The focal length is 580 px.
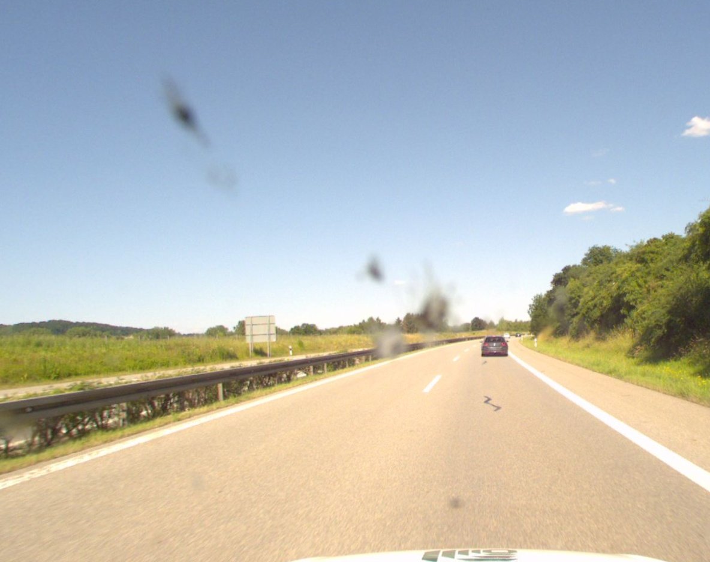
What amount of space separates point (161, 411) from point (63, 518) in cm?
786

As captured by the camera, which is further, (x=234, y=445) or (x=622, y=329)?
(x=622, y=329)

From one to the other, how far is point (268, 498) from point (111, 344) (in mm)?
42820

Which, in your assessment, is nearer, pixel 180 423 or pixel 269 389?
pixel 180 423

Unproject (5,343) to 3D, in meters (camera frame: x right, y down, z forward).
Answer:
(-19.75, 3.82, 38.14)

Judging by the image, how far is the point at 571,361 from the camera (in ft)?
91.3

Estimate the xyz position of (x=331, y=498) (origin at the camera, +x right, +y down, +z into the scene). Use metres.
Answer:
(-0.19, 2.03, 5.49)

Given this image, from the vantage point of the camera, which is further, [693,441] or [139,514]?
[693,441]

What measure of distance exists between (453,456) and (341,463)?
1.37 metres

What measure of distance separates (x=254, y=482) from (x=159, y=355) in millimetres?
41672

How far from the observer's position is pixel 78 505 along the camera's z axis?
5.76 meters

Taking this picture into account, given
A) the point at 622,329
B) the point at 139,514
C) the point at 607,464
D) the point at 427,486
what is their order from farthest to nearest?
1. the point at 622,329
2. the point at 607,464
3. the point at 427,486
4. the point at 139,514

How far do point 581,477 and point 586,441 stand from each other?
2181mm

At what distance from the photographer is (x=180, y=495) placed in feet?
19.4

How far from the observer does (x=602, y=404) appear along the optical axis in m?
11.4

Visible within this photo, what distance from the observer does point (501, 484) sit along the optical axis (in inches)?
220

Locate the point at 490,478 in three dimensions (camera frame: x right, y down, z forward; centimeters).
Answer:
(144, 206, 586)

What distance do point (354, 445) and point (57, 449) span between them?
13.5ft

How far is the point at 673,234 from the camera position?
39661 mm

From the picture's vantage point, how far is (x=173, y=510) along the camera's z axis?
5363 millimetres

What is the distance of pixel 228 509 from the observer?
5.28 metres

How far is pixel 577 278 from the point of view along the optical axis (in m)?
73.3

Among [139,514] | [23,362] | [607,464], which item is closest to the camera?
[139,514]
